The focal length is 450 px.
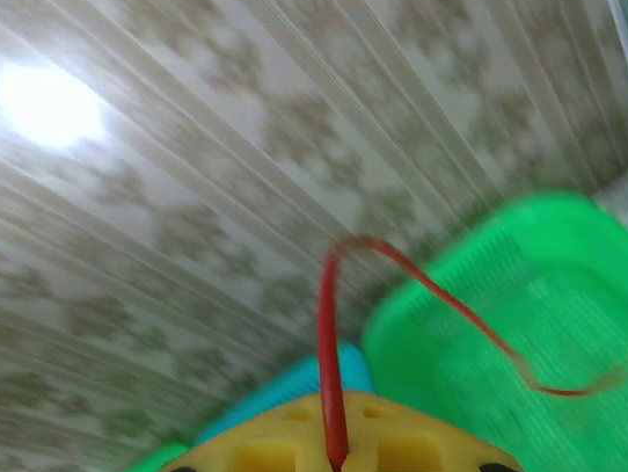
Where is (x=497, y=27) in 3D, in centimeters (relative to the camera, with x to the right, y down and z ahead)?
(15.2, -17.3, 36.9)

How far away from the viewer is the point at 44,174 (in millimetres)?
367

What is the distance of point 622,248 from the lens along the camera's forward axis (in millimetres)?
352

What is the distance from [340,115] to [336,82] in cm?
2.8

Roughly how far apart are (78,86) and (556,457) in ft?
1.608

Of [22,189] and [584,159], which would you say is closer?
[22,189]

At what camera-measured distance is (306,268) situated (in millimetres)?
485

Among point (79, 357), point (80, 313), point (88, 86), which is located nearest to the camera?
point (88, 86)

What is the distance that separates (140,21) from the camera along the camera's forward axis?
1.038ft

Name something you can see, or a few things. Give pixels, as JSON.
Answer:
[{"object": "thin red cable", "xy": [328, 335]}]

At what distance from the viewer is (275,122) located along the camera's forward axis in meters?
0.380

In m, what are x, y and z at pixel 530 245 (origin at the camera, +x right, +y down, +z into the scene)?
(0.220, 0.009, 0.452)

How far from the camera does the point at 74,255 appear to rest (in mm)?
418

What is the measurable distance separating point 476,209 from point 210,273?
11.40 inches

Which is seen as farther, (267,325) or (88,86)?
(267,325)

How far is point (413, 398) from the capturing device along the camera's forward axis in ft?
1.472

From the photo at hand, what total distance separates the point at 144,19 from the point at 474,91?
274 millimetres

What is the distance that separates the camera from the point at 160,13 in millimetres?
316
